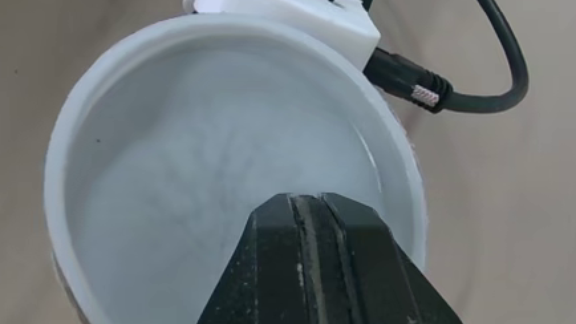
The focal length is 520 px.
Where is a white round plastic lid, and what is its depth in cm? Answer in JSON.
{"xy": [203, 117], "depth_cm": 10.7}
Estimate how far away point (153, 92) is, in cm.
9.9
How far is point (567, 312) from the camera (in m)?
0.300
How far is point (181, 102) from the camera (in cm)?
10.3
